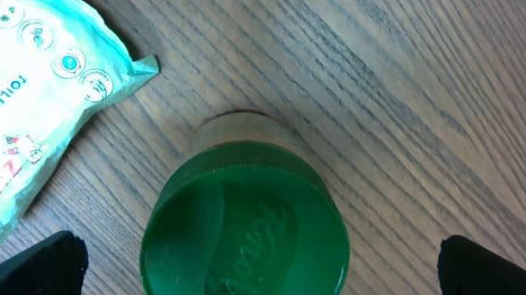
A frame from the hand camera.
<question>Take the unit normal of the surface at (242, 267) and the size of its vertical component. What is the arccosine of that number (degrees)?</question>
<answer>4</answer>
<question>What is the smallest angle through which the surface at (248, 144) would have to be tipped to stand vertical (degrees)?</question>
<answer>3</answer>
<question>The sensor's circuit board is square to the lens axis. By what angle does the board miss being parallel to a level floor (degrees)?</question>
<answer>16</answer>
